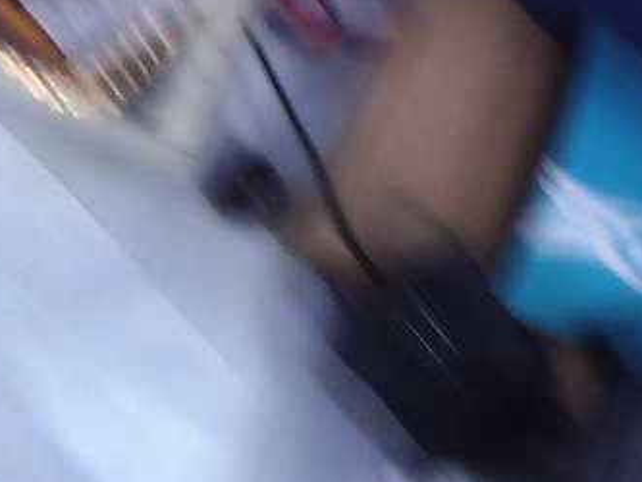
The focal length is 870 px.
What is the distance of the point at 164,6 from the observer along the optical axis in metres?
0.274

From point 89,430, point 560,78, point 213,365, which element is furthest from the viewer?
point 560,78

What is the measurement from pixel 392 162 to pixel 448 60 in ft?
0.202

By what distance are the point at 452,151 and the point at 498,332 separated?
0.088 meters

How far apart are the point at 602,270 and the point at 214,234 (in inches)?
6.57

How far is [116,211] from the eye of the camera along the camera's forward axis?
1.071 ft

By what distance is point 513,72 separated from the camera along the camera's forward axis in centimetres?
42.9

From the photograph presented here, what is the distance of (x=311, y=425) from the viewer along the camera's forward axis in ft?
1.170

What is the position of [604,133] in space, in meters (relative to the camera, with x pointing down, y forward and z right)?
(-0.045, 0.401, 0.121)

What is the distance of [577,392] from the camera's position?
0.390 m

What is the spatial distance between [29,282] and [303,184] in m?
0.124

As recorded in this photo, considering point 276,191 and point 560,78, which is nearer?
point 276,191

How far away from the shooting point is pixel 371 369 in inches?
13.71

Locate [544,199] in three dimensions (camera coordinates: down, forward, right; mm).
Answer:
(-17, 387, 94)

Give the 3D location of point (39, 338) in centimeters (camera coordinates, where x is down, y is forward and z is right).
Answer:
(3.4, 29.8, -9.8)

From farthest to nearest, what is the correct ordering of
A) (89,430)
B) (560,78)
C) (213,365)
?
(560,78) > (213,365) > (89,430)

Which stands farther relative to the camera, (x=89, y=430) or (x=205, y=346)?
(x=205, y=346)

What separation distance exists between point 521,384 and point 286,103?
0.494 feet

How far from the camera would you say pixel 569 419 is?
0.370 m

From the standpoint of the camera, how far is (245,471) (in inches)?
13.16

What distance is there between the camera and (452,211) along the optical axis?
38.7 cm

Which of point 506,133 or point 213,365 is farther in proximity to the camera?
point 506,133

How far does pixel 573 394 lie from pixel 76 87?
0.246 metres
